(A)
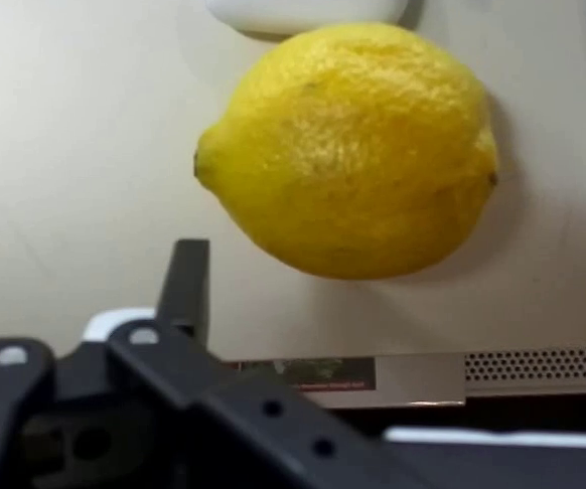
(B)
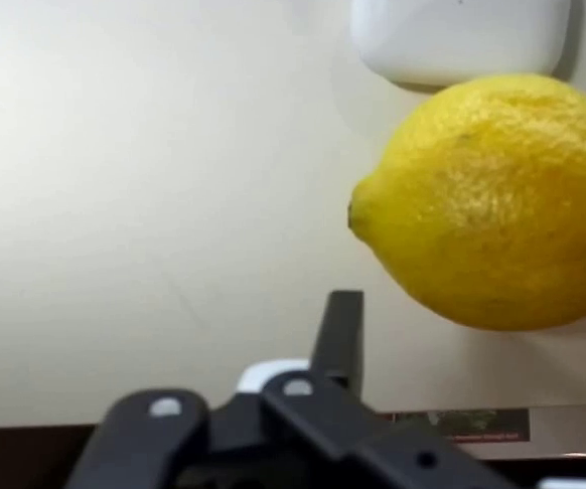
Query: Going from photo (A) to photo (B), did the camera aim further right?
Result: No.
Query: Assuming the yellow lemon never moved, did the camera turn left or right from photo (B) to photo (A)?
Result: Right.
